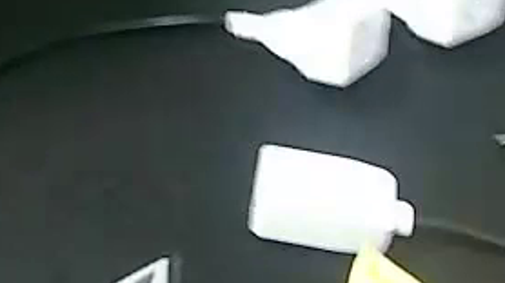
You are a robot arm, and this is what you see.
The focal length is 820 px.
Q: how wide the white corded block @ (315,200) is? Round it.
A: 3 centimetres
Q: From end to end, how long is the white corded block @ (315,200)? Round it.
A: 6 centimetres
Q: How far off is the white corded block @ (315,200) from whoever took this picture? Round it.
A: 29 centimetres
